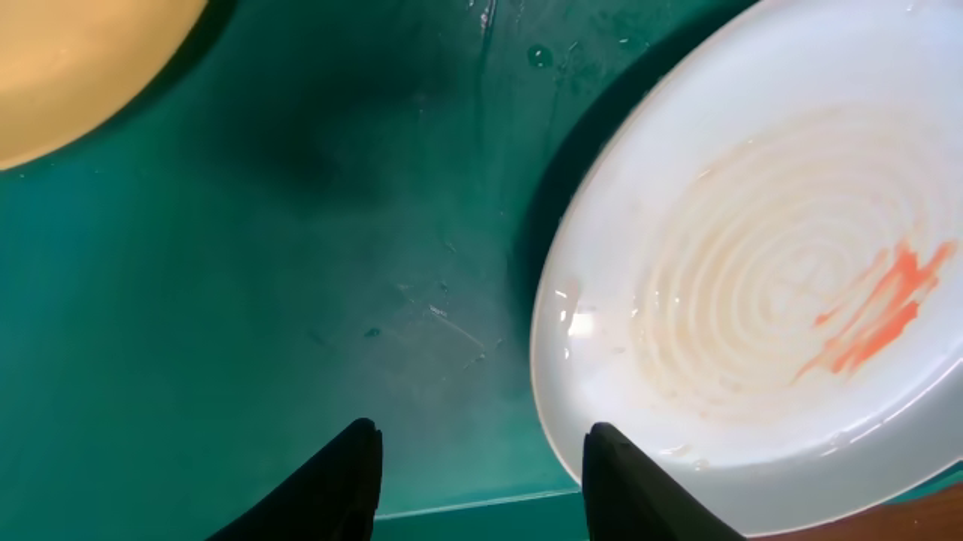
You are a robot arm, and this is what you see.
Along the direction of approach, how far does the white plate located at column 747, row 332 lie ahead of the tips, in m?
0.064 meters.
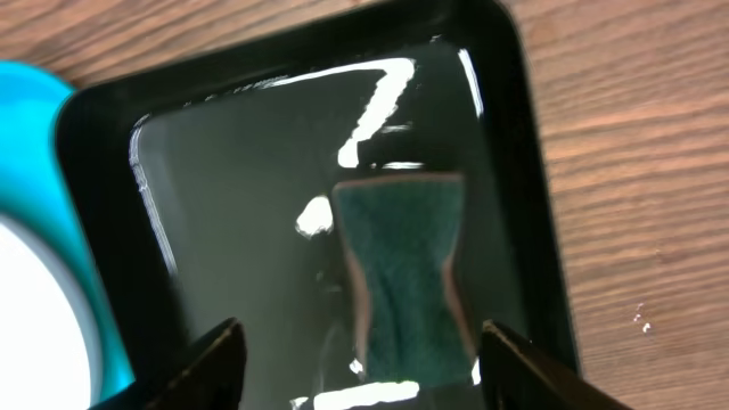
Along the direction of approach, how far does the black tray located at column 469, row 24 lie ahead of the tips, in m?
0.094 meters.
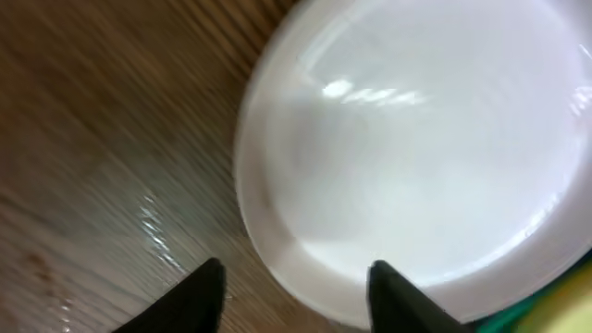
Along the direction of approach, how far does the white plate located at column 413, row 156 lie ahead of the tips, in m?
0.073 meters.
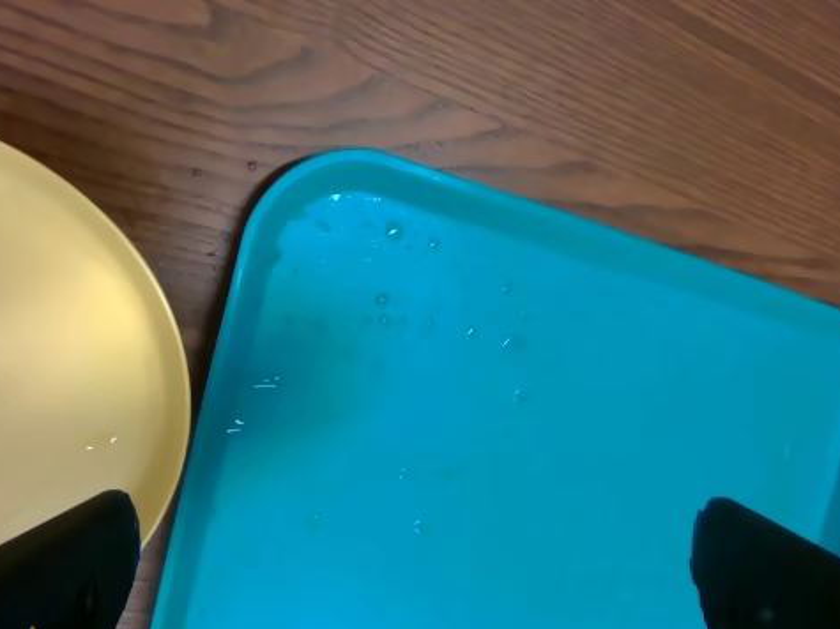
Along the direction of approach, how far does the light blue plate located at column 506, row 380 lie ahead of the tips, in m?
0.168 meters.
